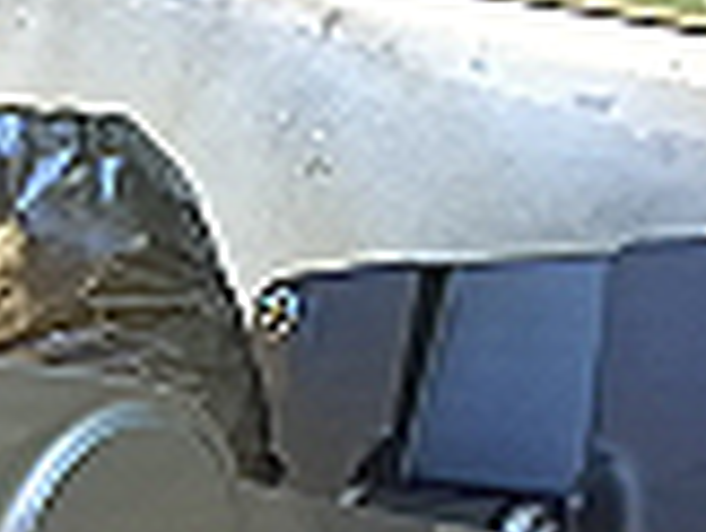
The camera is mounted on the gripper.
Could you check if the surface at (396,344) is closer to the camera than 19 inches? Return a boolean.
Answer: false
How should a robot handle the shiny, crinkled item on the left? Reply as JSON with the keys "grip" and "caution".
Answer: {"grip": "gentle pinch on a fold", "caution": "it looks thin and flexible, so avoid tearing or crushing it"}
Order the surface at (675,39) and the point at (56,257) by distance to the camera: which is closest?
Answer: The point at (56,257), I think.
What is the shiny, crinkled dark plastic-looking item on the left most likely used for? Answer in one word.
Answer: Holding
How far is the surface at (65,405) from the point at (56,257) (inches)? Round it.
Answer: Close to 8 inches.
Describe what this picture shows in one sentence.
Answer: A blurry close-up shows a pale, speckled surface with a shiny, crinkled dark item at the left, dark and blue flat-sided shapes at the lower right, and a grey shape with a curved bright edge at the lower left.
